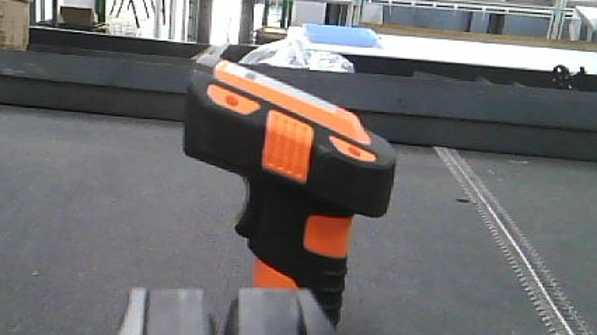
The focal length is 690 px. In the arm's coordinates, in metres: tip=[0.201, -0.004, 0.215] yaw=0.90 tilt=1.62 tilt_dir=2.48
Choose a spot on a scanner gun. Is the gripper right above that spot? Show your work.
Scanner gun: pixel (285, 167)
Where the gripper would land: below the image
Error right in the image ≈ 0.032 m
Error up in the image ≈ 0.185 m
Image right, in the arm's axes = (cos(yaw), sin(yaw)) = (cos(0.90), sin(0.90)) = (0.622, 0.783)
Image up, in the arm's axes = (-sin(yaw), cos(yaw)) = (-0.783, 0.622)
Move = error right × image right + error up × image up = 0.032 × (0.622, 0.783) + 0.185 × (-0.783, 0.622) = (-0.125, 0.140) m
Target = tip + move = (0.201, -0.004) + (-0.125, 0.140) = (0.076, 0.136) m
Distance to move = √((-0.125)² + 0.140²) = 0.188 m
Lined up (within 0.02 m)? 0.188 ≥ 0.02, so no
